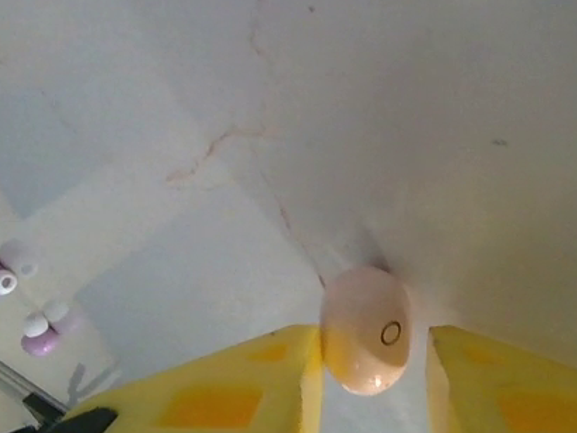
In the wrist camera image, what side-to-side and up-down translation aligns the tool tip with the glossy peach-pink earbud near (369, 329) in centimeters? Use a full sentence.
To face the glossy peach-pink earbud near (369, 329) head-on, the hand should translate 0.1 cm to the left and 0.6 cm up.
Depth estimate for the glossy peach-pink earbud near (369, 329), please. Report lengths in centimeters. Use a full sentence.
The estimated depth of the glossy peach-pink earbud near (369, 329) from the camera is 9.0 cm.
